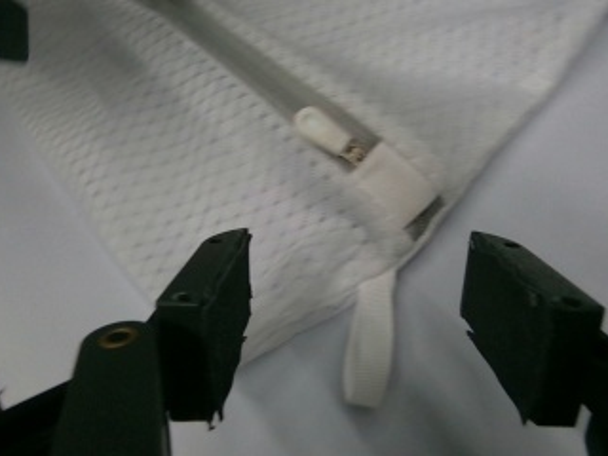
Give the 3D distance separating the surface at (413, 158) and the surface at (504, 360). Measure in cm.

8.2 cm

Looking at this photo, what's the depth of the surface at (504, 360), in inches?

3.0 in

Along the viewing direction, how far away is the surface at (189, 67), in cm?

18.6 cm

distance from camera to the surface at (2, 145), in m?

0.191 m

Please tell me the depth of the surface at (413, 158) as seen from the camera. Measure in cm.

14.2 cm

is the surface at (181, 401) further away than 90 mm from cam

no

